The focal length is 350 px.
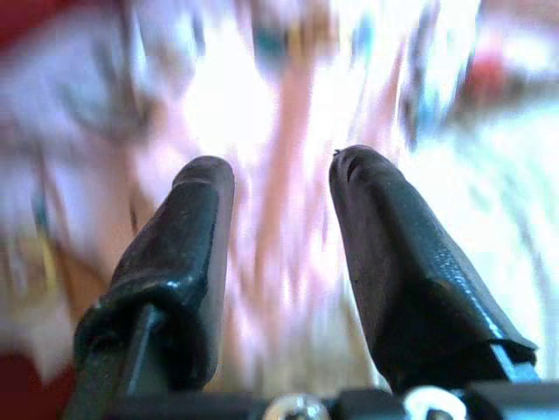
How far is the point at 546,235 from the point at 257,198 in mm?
300

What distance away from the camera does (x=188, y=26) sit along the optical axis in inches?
12.62

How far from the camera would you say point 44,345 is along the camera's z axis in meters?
0.32

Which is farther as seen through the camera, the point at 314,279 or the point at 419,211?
the point at 314,279

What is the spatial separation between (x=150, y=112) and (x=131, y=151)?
4.0 centimetres

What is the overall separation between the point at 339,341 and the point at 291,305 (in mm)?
56

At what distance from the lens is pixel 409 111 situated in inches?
13.88

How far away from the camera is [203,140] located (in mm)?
293

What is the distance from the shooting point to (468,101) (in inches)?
15.98

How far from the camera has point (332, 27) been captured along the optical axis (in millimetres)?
341

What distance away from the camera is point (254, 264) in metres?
0.31

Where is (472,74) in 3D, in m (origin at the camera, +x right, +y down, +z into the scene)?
(0.216, -0.146, 0.382)

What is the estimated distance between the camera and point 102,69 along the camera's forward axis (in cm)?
32.4

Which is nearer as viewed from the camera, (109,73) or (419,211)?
(419,211)

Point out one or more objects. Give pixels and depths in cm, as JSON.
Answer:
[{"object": "pink blanket", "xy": [288, 78], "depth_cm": 33.8}]

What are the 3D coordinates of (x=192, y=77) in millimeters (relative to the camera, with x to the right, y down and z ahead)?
(-73, -112, 301)
